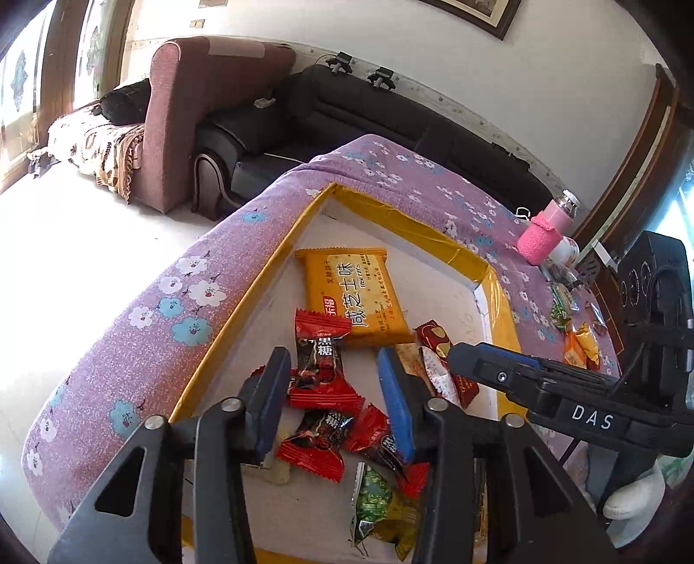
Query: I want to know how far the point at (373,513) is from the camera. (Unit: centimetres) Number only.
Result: 10.2
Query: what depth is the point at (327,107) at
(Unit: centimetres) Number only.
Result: 126.8
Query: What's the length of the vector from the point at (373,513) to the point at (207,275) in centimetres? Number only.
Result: 19.2
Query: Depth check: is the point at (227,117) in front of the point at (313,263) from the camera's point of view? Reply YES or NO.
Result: NO
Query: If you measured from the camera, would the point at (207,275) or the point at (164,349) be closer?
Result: point at (164,349)
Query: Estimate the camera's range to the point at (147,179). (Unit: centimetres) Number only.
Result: 103.8
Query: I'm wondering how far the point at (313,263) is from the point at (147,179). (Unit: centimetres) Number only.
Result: 134.8
